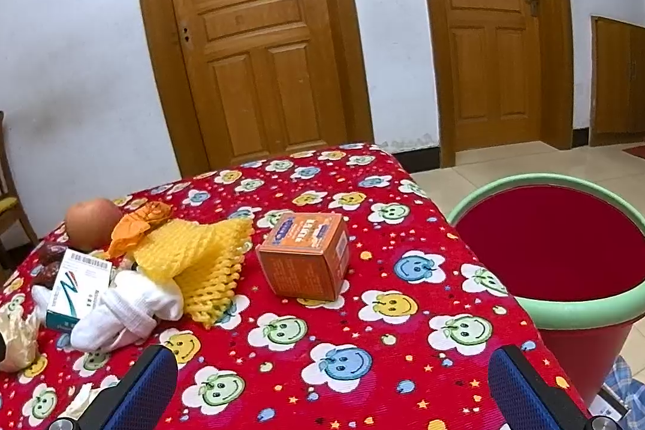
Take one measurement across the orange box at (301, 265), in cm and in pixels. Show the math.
Actual size ~ 6.2 cm
Opposite edges: (300, 299), (304, 212)
Apparent size = sqrt((304 - 300)**2 + (299 - 212)**2) = 87 px
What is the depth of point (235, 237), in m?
0.267
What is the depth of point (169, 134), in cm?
160.3
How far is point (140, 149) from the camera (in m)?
1.606
